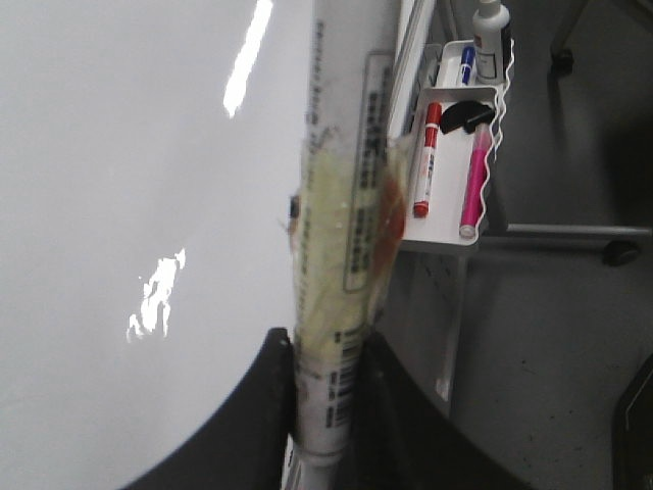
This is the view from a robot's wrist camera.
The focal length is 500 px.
1. How far back from the lens is the point at <442, 116>? Round it. Write numbers in words.
Fifty-seven centimetres
2. I want to know how far the point at <132, 458> is from the camera. Round it. Write numbers in words.
Twenty-four centimetres
3. For this image, determine the depth of the point at <290, 293>. Round it. Write numbers in words.
Thirty centimetres
